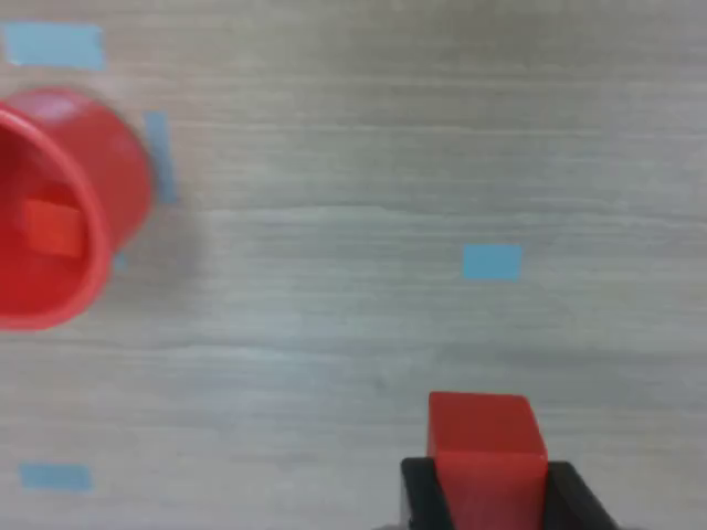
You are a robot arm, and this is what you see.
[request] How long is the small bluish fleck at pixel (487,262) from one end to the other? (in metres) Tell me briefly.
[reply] close to 0.028 metres
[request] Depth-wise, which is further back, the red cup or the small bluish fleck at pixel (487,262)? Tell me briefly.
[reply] It's the small bluish fleck.
